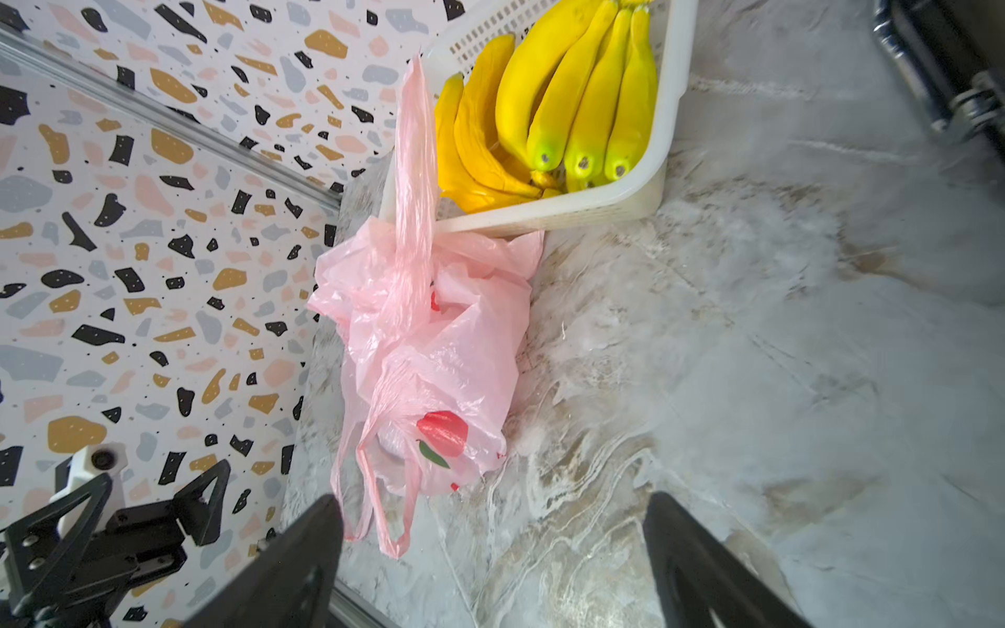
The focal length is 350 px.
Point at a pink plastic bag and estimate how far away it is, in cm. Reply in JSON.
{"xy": [427, 304], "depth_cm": 33.1}
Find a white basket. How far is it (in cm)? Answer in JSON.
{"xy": [549, 216], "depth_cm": 26.7}
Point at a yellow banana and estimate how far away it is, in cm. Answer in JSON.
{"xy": [598, 105], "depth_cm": 26.7}
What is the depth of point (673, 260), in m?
0.295
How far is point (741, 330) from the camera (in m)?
0.252
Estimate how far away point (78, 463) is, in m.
0.345
